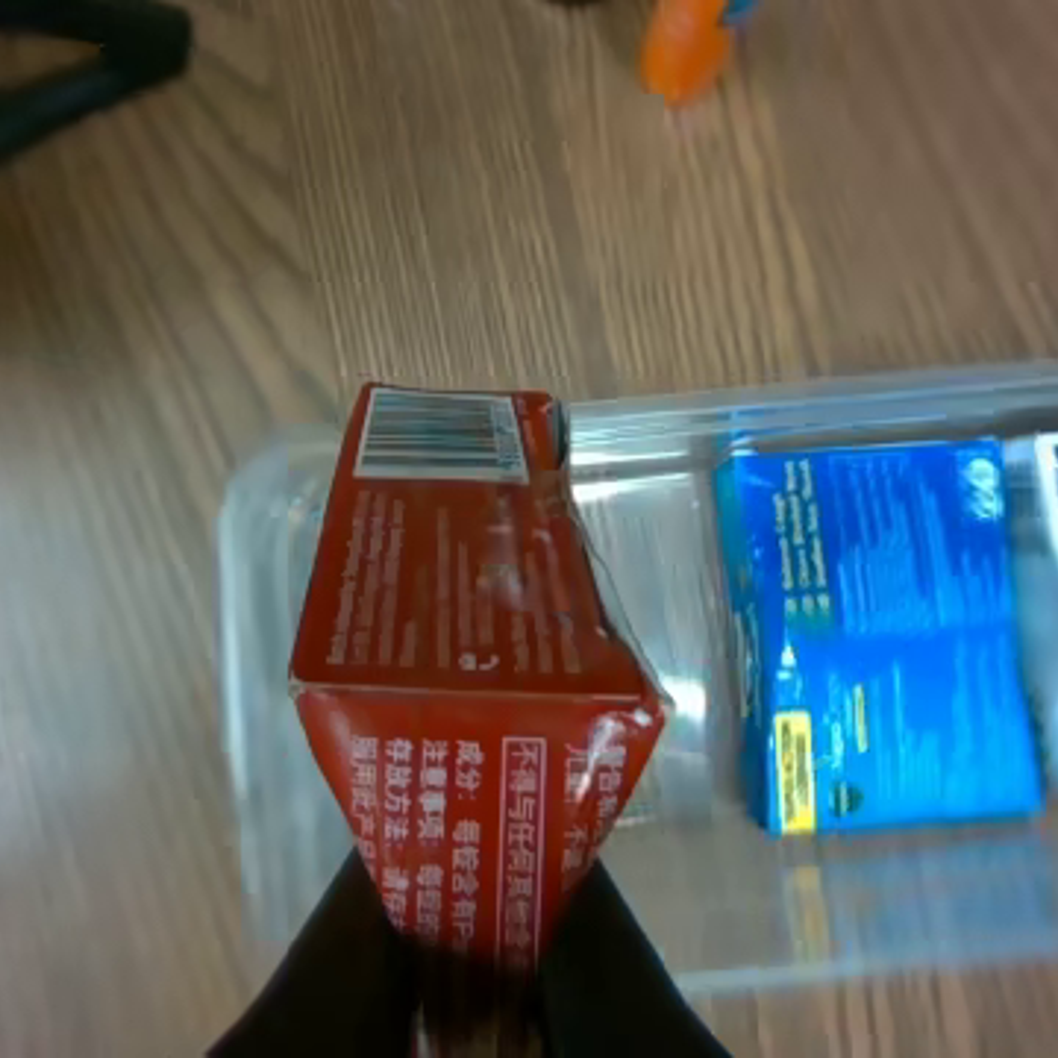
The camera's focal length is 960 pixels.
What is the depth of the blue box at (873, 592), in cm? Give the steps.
Real span ≈ 11.0 cm
Edge pixels: (860, 448), (896, 823)
Apparent span = √((896 − 860)² + (823 − 448)²) = 377 px
Distance from the camera = focal length × real span ÷ apparent span = 960 × 11.0 ÷ 377 = 28.0 cm
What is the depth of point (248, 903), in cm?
30.6
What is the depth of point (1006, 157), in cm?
32.4
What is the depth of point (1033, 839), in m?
0.31
